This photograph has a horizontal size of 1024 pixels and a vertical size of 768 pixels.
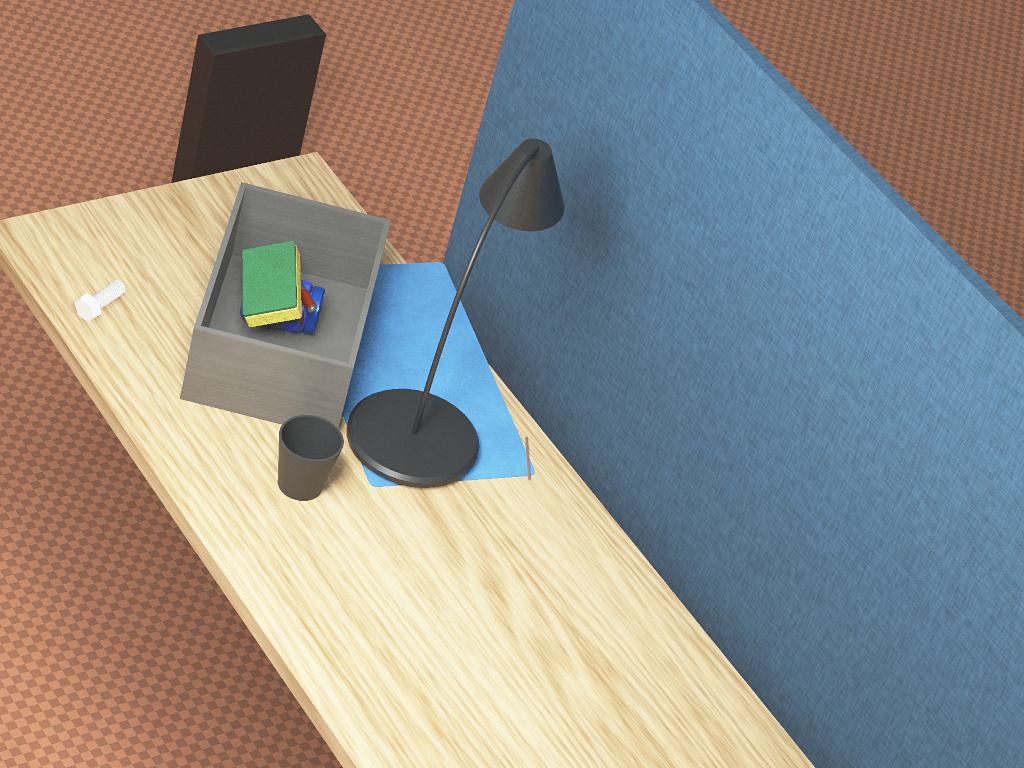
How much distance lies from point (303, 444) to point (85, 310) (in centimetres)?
35.2

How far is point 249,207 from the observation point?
142.78 inches

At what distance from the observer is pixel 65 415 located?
15.039 feet

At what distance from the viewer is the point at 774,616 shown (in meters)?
3.745

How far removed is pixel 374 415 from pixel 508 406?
194mm

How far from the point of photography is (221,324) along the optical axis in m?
3.577

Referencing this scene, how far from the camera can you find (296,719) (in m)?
4.218

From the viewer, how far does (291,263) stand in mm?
3517

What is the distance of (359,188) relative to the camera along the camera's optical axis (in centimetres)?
519.4

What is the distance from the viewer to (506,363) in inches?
163.74

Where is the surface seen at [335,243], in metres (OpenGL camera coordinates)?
(-0.231, 0.184, -3.648)

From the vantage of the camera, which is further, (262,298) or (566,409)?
(566,409)

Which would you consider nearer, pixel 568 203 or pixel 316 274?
pixel 316 274

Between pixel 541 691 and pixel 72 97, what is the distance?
2318mm

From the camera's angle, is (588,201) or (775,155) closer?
(775,155)

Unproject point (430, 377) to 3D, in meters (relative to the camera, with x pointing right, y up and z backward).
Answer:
(-0.100, 0.008, -3.429)

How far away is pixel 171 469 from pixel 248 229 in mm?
420
